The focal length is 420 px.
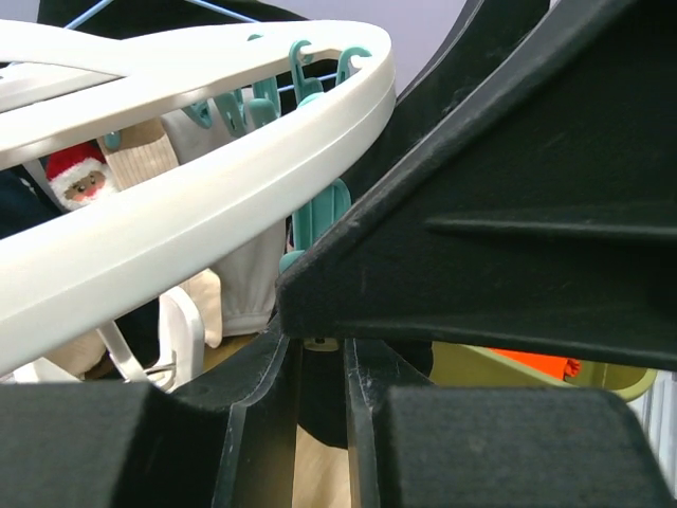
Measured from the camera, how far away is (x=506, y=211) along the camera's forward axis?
70 mm

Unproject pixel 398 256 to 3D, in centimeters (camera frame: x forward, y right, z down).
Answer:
(7.5, 1.0, 0.0)

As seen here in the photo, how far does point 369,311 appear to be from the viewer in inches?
3.26

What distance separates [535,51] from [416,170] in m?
0.025

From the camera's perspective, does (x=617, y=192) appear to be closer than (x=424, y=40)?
Yes

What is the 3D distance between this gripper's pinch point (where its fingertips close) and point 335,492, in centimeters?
40.7

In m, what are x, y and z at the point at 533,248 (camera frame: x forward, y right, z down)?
(0.072, 0.033, -0.002)

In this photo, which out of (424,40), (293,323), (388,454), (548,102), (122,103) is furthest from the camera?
(424,40)

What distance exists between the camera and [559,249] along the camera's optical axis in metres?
0.071

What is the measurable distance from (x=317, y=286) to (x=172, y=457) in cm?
4.5

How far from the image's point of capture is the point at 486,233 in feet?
0.231

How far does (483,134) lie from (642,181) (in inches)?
1.14

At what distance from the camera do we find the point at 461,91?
125 mm

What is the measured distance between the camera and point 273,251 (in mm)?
541

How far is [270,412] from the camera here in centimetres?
7.4

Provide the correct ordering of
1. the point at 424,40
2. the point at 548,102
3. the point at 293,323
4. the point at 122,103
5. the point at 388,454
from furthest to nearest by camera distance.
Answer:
the point at 424,40
the point at 122,103
the point at 293,323
the point at 548,102
the point at 388,454

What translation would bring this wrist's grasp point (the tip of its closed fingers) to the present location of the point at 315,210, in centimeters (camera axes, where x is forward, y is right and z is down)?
(-3.7, -0.1, -3.2)

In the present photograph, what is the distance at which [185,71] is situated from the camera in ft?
0.524

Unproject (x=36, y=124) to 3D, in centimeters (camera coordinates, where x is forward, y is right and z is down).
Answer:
(13.6, -10.1, -4.5)

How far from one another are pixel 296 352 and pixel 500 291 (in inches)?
2.18

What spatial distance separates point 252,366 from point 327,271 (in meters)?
0.027

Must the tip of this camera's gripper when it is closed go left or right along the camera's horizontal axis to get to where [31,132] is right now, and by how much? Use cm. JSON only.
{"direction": "left", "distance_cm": 9.5}

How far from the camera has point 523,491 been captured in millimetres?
29

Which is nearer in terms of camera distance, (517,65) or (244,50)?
(517,65)

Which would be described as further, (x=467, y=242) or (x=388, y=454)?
(x=467, y=242)

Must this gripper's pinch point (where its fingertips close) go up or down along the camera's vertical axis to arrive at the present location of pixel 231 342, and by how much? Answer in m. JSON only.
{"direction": "down", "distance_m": 0.106}

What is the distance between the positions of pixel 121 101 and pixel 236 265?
0.406 m
